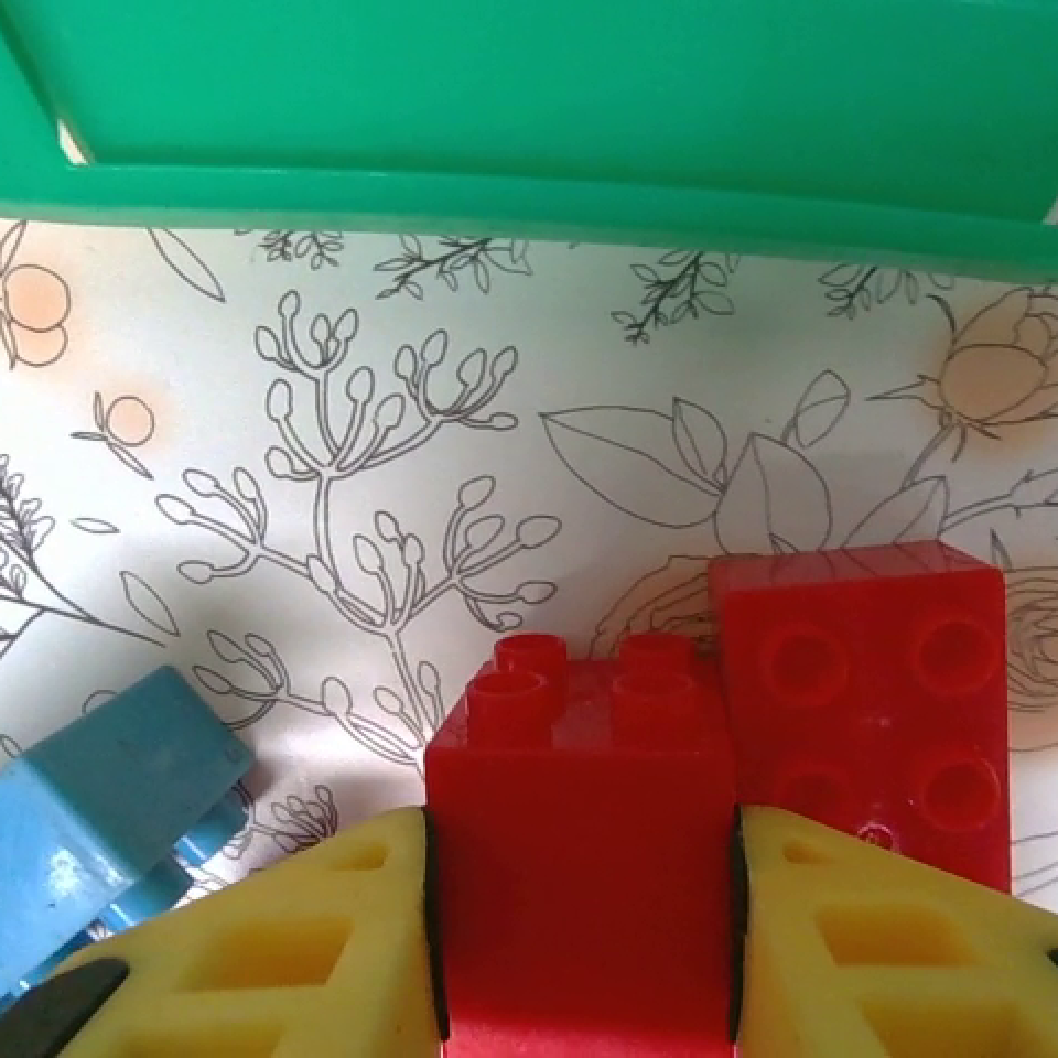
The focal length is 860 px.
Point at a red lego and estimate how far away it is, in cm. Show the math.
Position in the image: (576, 836)
Opposite edges: (437, 846), (728, 846)
Span in pixels = 728 − 437 = 291 px
Actual span ≈ 3.0 cm
Distance = focal length × actual span ÷ span in pixels = 860 × 3.0 ÷ 291 = 8.9 cm
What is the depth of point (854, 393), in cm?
11.1
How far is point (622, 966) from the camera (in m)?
0.086
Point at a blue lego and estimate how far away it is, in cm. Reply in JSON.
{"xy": [38, 860], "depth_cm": 9.4}
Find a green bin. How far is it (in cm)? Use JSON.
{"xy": [589, 111], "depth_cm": 7.3}
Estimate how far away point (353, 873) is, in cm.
7.6
